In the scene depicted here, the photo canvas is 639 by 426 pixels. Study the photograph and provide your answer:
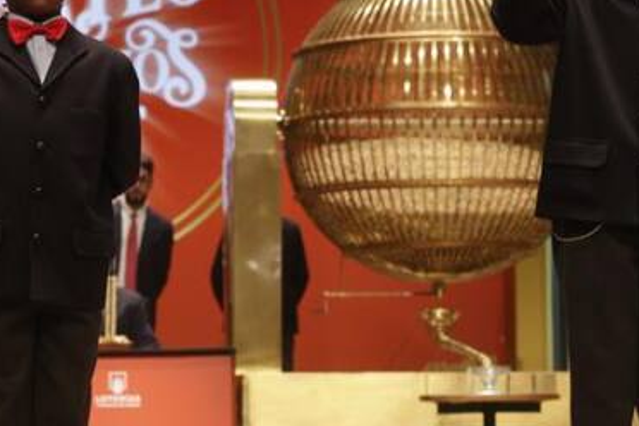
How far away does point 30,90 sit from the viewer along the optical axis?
26.2ft

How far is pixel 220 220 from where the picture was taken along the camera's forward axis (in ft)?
72.7

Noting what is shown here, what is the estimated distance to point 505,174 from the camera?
15249 mm

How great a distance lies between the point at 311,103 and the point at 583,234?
7692mm

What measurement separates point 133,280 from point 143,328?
1651 millimetres

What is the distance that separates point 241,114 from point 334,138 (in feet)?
2.48

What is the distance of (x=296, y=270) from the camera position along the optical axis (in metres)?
20.1

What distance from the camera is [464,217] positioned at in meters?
15.4

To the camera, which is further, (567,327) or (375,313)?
(375,313)

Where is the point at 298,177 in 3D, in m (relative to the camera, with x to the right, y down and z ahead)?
(-0.08, -0.14, 16.05)

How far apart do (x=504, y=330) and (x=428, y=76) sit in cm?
687

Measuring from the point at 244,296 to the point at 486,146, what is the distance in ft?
4.39

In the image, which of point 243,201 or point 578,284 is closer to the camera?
point 578,284

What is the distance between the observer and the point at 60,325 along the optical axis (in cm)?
790

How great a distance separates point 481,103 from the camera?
15201 mm

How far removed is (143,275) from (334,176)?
159 inches

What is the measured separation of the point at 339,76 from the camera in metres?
15.6

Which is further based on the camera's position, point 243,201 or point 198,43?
point 198,43

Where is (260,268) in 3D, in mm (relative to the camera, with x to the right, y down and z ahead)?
(-229, 216, 16048)

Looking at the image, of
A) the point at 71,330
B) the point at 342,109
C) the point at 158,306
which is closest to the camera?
the point at 71,330

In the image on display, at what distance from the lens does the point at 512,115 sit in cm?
1526

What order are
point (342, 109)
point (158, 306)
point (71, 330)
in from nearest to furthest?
point (71, 330), point (342, 109), point (158, 306)

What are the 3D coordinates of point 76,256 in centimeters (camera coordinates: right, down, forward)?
(-46, 8, 784)
